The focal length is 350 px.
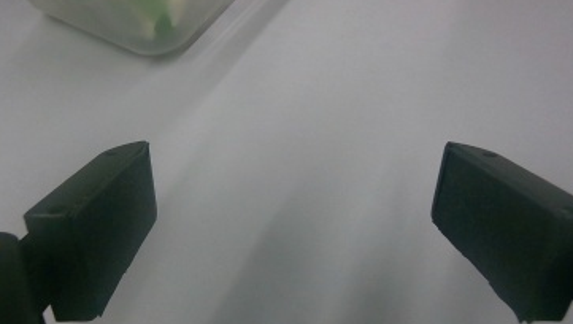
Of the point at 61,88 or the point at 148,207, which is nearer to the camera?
the point at 148,207

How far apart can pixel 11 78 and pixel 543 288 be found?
263 mm

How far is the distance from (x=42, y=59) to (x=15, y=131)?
55 millimetres

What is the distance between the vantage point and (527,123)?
5.89 inches

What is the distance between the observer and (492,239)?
0.235ft

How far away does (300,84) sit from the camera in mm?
173

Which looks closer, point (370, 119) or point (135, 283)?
point (135, 283)

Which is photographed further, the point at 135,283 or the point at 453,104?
the point at 453,104

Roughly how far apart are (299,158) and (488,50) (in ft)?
0.358

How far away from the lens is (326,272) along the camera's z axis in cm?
12.5

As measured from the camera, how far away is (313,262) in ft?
0.417

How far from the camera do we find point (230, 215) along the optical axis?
0.140m

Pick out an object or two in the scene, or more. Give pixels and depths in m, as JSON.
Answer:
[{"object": "tray", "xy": [132, 19], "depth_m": 0.171}]

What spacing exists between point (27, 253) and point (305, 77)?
0.458 feet

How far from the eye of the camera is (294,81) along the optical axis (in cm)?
17.5

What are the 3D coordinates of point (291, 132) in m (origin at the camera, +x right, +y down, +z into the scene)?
(0.002, -0.013, 0.159)

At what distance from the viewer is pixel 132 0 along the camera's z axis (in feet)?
0.530

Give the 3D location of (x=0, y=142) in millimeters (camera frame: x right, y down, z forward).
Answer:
(-151, -11, 175)
